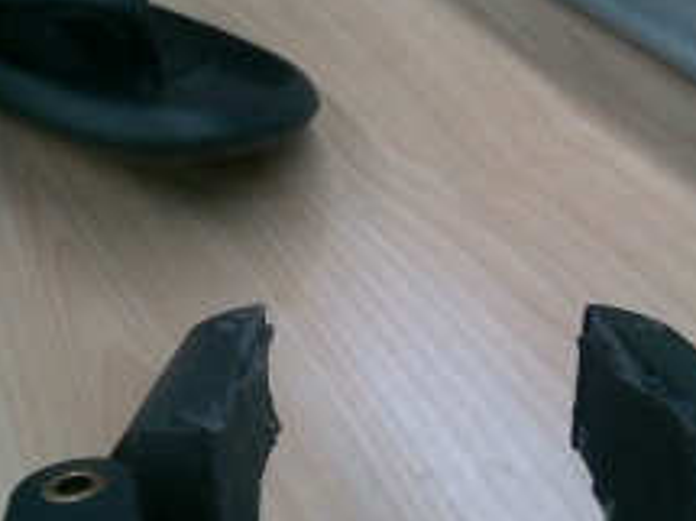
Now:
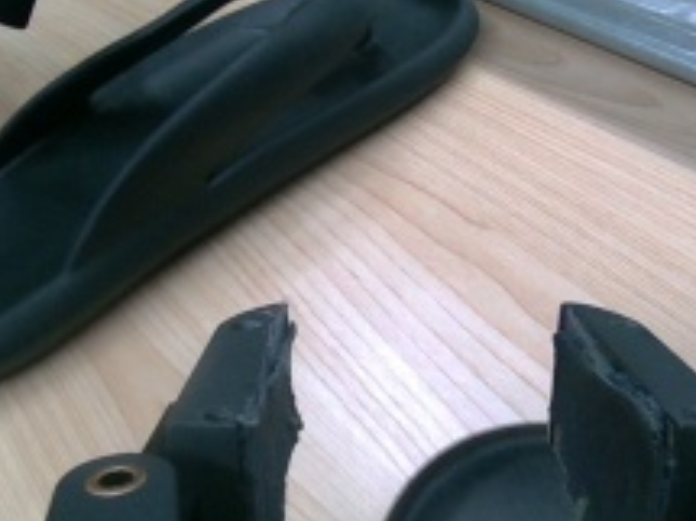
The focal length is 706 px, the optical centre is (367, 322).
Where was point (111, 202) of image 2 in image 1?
hidden
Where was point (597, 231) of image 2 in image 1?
out of view
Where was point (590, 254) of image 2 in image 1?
out of view
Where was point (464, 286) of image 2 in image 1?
out of view
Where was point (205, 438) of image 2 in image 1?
on the gripper
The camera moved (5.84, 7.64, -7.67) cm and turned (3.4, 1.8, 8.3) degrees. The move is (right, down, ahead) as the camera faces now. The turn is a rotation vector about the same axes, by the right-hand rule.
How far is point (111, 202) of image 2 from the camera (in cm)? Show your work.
Same point in image 1: hidden, so can't triangulate
Depth by eye ≈ 23.9 cm
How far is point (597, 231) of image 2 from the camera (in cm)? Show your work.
Same point in image 1: out of view, so can't triangulate
Depth by eye ≈ 24.7 cm
